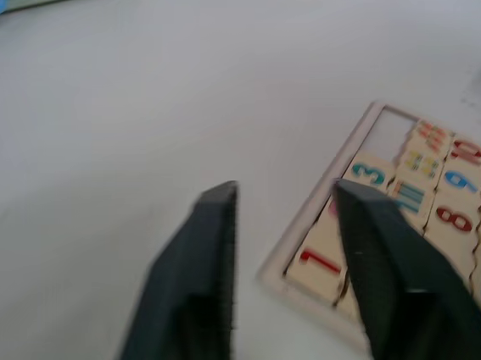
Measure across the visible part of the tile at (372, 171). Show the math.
Actual size ≈ 2.7 cm
Opposite edges: (350, 164), (391, 177)
Size in the image = √((391 − 350)² + (177 − 164)²) = 43 px
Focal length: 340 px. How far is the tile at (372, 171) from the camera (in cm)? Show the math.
Depth = focal length × actual size ÷ size in the image = 340 × 2.7 ÷ 43 = 21.3 cm
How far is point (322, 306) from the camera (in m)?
0.154
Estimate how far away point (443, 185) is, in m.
0.217
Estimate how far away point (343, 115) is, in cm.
26.8
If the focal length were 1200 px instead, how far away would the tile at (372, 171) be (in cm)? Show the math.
Depth = focal length × actual size ÷ size in the image = 1200 × 2.7 ÷ 43 = 75.3 cm
